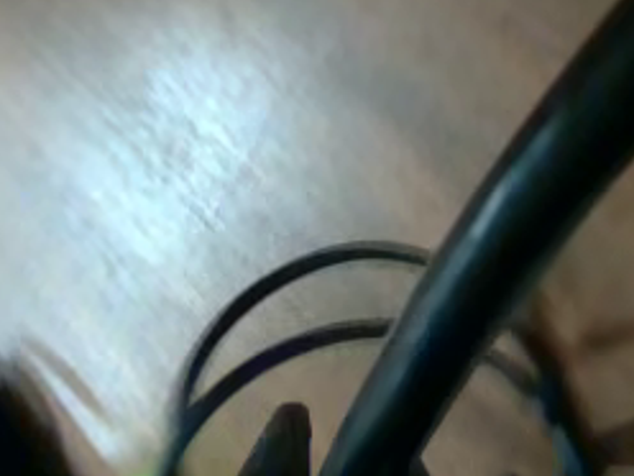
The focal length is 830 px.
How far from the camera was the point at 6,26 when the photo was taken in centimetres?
39.3

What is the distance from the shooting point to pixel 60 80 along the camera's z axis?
37.5 centimetres

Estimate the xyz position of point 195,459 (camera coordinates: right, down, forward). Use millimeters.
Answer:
(-51, 92, 363)

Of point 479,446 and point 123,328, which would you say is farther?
point 123,328

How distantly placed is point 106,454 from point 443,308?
0.368 meters

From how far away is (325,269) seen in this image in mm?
299

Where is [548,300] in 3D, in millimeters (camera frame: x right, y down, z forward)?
(69, 18, 248)

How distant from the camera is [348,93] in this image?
0.912ft

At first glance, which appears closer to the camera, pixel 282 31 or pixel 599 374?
pixel 599 374

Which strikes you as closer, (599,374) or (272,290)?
(599,374)

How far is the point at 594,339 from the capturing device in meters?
0.241

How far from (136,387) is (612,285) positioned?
0.224m

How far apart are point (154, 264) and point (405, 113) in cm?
14.2

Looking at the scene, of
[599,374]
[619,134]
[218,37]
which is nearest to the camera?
[619,134]

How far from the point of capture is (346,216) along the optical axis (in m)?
0.289

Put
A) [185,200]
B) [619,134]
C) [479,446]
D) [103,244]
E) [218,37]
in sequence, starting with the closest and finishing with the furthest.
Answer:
[619,134], [479,446], [218,37], [185,200], [103,244]

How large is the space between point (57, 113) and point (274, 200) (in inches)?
5.25

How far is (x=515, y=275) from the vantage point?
6.1cm

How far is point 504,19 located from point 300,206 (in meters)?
0.102

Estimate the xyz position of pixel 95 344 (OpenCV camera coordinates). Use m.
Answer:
(-0.101, 0.048, 0.392)

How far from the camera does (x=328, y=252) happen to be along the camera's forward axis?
0.296m

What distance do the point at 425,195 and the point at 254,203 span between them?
75mm

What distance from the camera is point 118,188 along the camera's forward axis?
1.187ft
